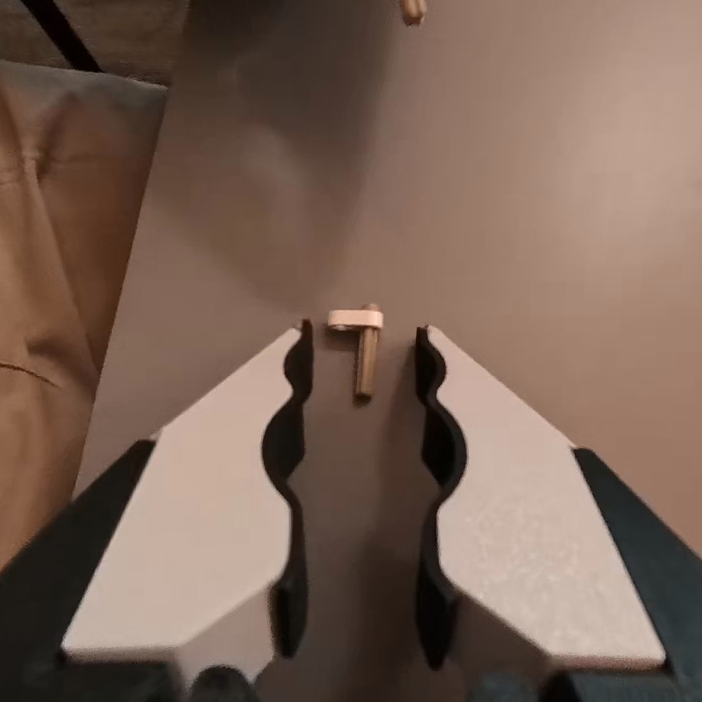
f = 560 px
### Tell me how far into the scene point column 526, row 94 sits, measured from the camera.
179 mm

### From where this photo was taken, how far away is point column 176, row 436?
95 mm

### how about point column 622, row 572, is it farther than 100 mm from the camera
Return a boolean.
false

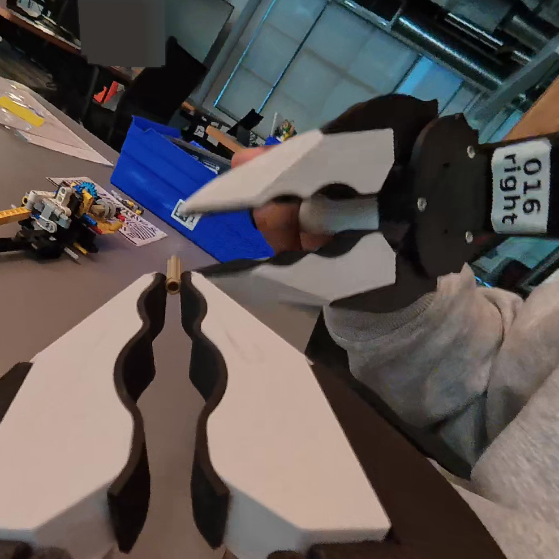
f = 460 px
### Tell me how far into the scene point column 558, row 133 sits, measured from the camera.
225 mm

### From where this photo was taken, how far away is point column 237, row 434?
77 mm

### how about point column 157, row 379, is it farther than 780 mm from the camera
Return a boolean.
false

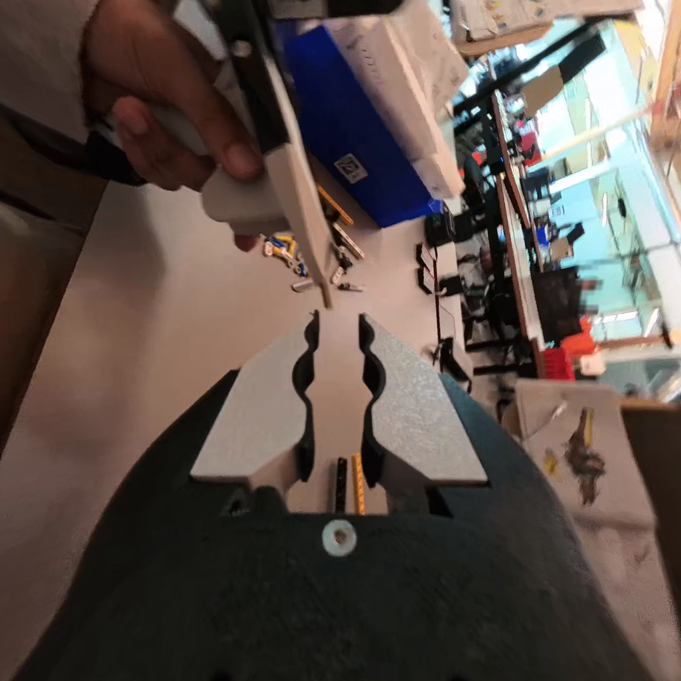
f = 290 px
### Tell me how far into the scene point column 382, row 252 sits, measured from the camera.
501 mm

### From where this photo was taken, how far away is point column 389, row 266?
514 mm

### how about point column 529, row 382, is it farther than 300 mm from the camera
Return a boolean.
true

